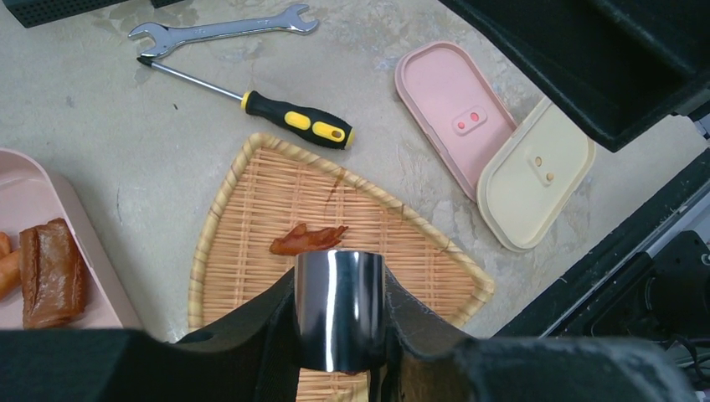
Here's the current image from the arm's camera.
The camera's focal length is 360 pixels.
the spot at <680, 150> or the spot at <450, 315> in front	the spot at <450, 315>
the spot at <589, 158> camera range	15.9 inches
farthest of the spot at <101, 142> and the spot at <372, 347>	the spot at <101, 142>
the spot at <110, 210> observed depth	11.2 inches
the spot at <272, 59> camera range	13.7 inches
